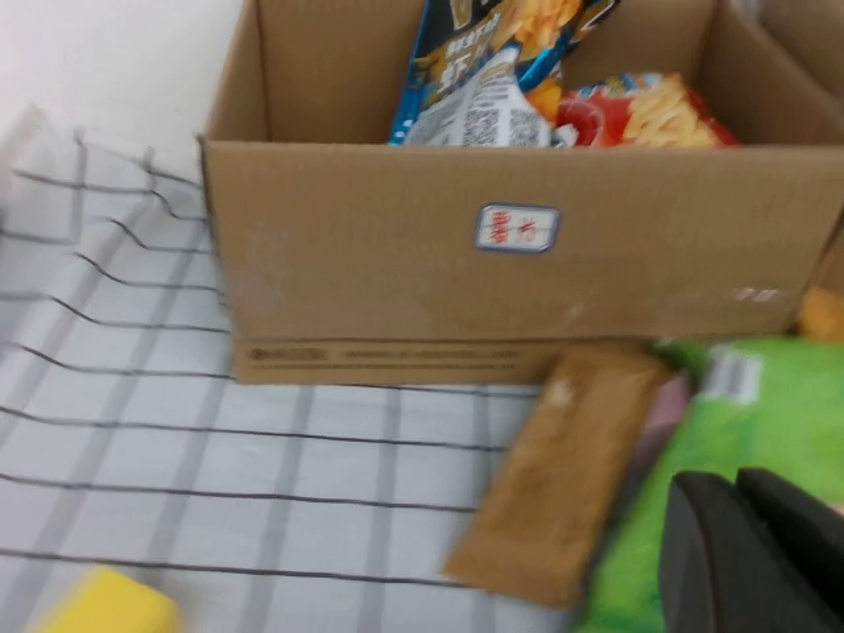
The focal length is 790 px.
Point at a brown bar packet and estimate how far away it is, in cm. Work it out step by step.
Pixel: (529, 543)
Edge pixels: (512, 451), (616, 493)
Span in the image = sqrt((616 - 512)^2 + (493 - 451)^2) = 112 px
True span ≈ 5.1 cm
Depth = focal length * true span / span in the image = 790 * 5.1 / 112 = 36.0 cm
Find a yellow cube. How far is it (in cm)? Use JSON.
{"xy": [112, 603], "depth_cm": 29.8}
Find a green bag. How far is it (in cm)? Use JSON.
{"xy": [769, 405], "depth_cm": 34.4}
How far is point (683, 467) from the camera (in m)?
0.336
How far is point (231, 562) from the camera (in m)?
0.351
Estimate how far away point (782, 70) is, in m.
0.463
